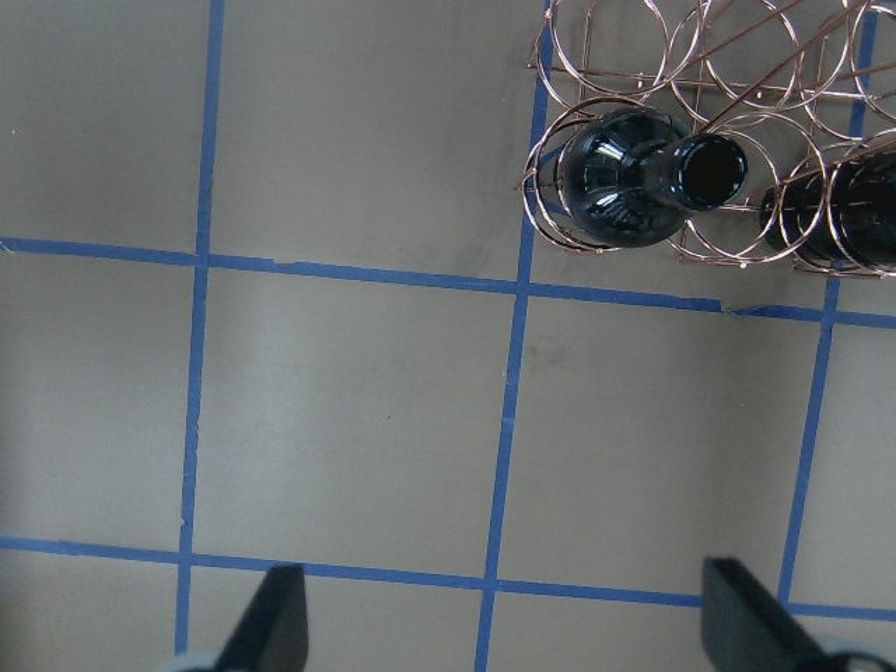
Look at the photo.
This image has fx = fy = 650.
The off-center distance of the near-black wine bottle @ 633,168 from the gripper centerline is 0.070 m to the right.
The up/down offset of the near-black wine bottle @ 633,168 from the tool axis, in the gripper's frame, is 0.118 m up.
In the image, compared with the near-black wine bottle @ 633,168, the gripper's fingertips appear lower.
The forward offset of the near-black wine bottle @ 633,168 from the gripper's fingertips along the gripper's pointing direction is 0.149 m.
